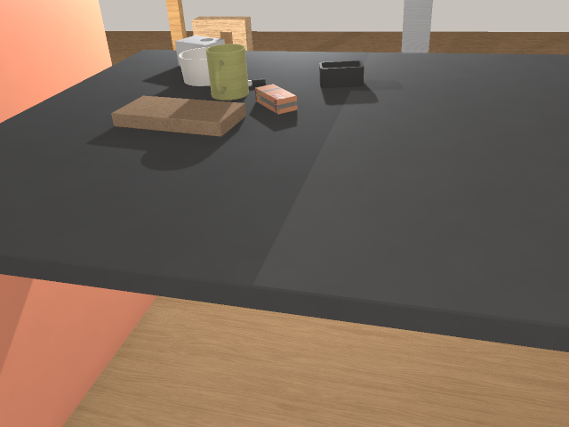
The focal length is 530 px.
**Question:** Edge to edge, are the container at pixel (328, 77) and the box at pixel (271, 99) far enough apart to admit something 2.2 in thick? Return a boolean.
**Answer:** True

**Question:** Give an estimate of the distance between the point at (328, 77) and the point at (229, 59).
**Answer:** 7.6 in

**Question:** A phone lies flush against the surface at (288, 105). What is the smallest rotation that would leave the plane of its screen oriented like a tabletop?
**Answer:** 90°

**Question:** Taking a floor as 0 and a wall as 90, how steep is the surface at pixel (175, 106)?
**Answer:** 0°

